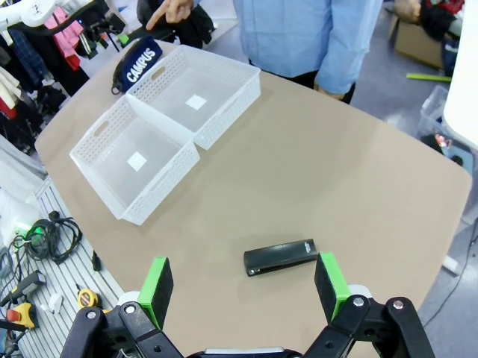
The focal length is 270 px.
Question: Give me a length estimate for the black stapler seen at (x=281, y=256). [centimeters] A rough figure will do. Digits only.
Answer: 11

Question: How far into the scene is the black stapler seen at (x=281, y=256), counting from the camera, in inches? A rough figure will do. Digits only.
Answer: 16

